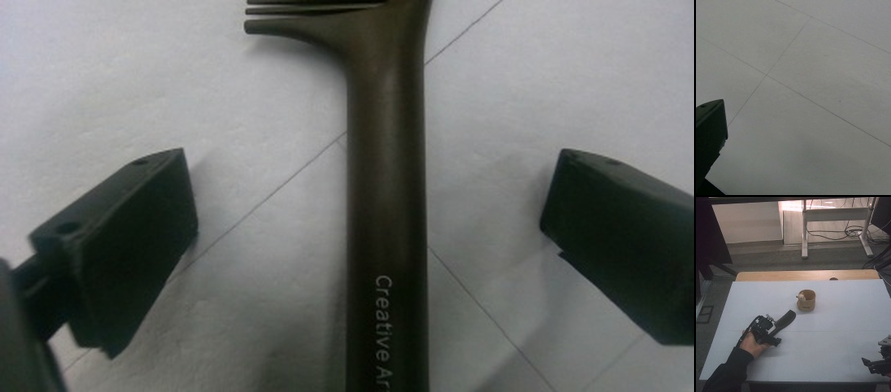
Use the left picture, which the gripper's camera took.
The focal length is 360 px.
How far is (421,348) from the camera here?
0.230ft

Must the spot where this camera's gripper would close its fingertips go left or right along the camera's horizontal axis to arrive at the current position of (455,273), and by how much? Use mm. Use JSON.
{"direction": "right", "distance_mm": 24}

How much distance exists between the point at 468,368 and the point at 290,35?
0.324 ft

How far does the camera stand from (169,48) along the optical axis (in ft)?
0.313

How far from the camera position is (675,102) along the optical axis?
0.317 ft

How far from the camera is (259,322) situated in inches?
3.66

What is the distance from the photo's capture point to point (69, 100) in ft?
0.310

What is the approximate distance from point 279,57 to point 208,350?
8.0 centimetres

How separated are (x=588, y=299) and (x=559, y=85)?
0.059 metres

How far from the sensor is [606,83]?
0.097 m

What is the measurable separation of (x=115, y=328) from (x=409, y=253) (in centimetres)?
5.7

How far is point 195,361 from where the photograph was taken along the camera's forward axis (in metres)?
0.092

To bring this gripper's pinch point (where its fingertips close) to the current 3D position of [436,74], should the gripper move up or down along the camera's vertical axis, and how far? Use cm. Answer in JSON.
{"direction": "up", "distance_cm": 2.9}

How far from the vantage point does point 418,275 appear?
7.4cm

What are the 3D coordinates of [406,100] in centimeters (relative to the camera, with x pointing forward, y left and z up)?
(8.4, -1.4, 2.3)

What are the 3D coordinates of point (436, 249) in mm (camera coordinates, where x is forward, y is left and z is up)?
(95, -24, -14)

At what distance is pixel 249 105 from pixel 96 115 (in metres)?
0.041

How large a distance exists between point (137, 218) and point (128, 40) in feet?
0.200

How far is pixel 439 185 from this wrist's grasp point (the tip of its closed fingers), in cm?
2.4

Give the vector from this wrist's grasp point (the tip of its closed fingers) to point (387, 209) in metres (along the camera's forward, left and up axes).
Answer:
(-0.028, -0.004, -0.008)

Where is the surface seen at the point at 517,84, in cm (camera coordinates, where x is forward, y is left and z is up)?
(9.6, -4.7, 3.1)

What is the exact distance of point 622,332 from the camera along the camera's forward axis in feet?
0.310
